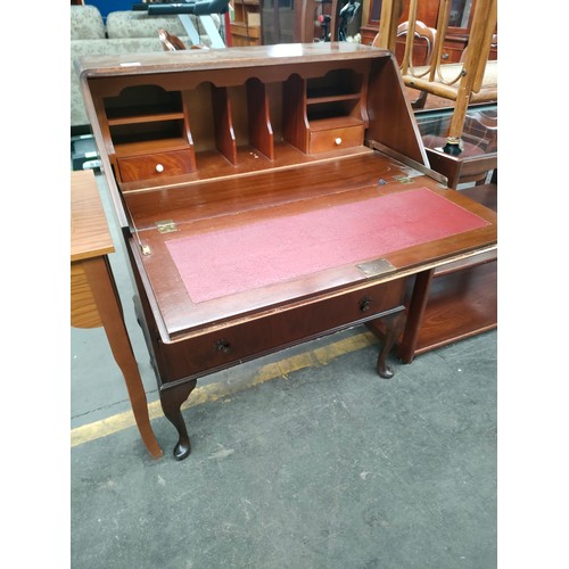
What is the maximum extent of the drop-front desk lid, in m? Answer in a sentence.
It's 0.75 metres long.
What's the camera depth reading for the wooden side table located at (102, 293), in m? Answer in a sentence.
The wooden side table located at (102, 293) sits about 1.18 metres away.
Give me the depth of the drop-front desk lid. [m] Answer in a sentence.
The drop-front desk lid sits about 1.26 metres away.
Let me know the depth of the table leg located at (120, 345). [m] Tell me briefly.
Around 1.29 metres.
